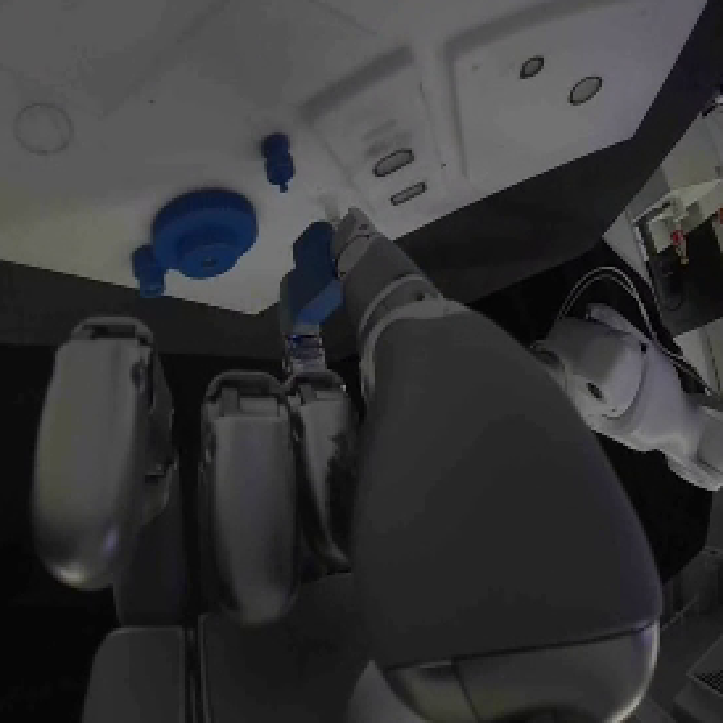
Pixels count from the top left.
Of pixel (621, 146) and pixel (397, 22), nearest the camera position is pixel (397, 22).
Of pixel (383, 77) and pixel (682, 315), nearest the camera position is pixel (383, 77).
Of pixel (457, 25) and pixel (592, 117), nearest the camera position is pixel (457, 25).
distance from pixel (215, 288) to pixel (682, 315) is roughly 1744 millimeters
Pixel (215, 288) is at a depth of 275 millimeters.
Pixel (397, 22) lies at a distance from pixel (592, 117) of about 160 millimeters.
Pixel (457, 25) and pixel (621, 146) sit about 229 millimeters from each other.
